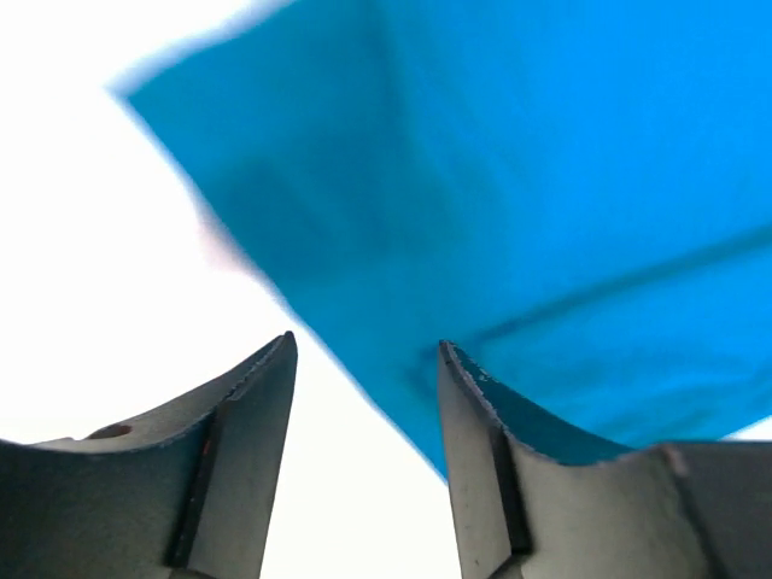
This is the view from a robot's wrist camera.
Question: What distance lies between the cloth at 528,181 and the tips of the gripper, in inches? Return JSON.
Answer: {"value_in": 4.1}

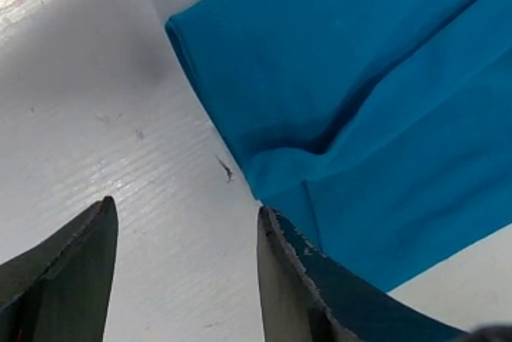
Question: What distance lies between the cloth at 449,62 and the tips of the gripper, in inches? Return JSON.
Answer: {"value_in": 5.5}

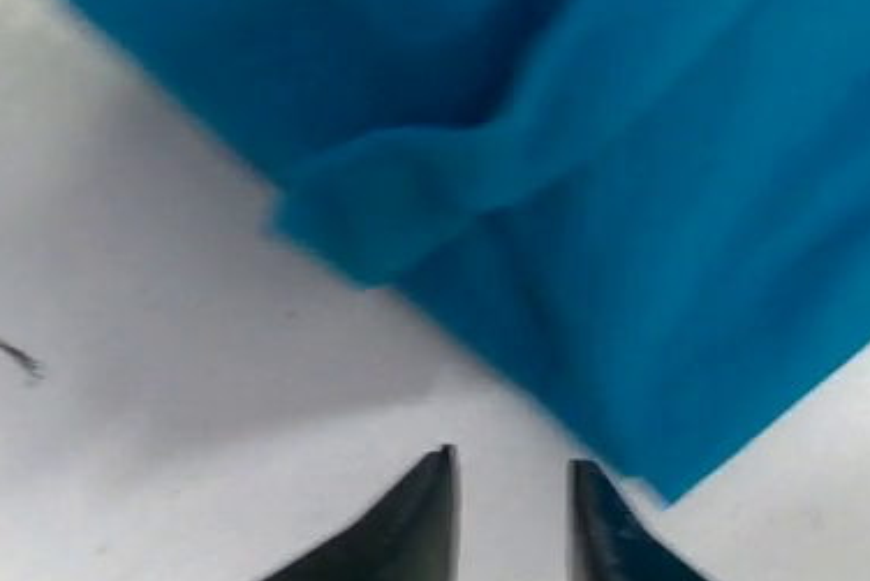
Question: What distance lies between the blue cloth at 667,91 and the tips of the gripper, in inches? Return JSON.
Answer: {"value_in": 2.6}

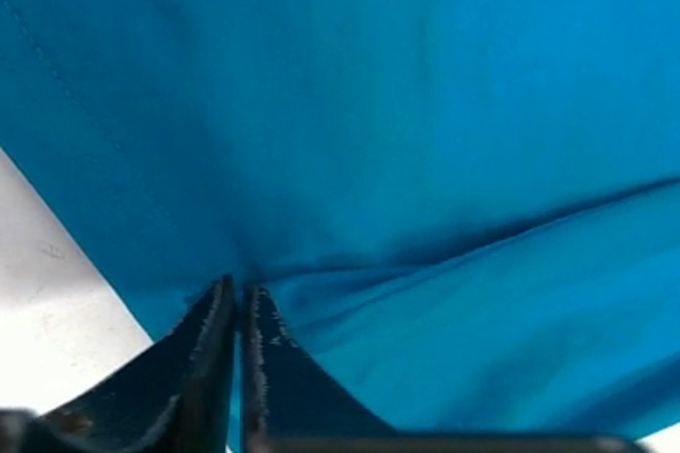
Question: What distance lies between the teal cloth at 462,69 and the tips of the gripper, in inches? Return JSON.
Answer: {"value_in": 2.7}

